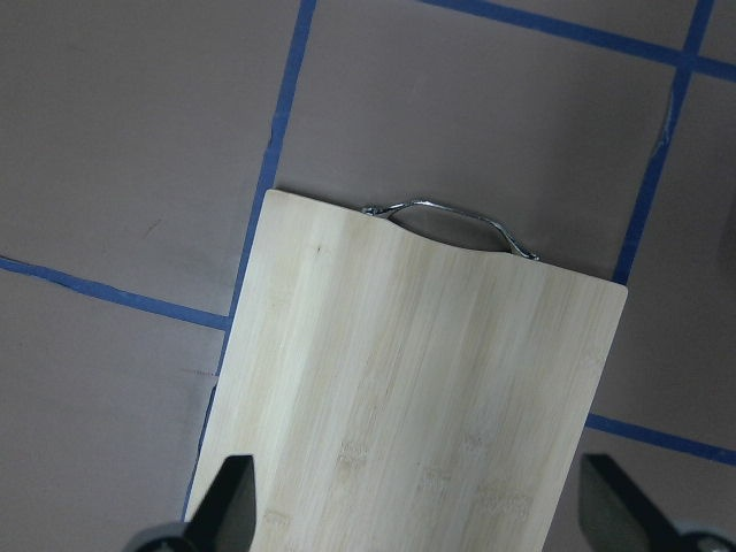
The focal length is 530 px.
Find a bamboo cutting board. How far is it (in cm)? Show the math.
Location: (426, 380)
Edges: (223, 363), (566, 477)
Size in pixels = sqrt((566 - 223)**2 + (477 - 363)**2) = 361 px
Actual size ~ 23.9 cm
Distance from the camera = focal length * actual size / size in pixels = 530 * 23.9 / 361 = 35.1 cm
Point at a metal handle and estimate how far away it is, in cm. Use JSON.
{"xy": [469, 214], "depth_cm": 34.8}
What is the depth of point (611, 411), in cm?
35.8
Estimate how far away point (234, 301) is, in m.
0.36
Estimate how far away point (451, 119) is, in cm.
34.3
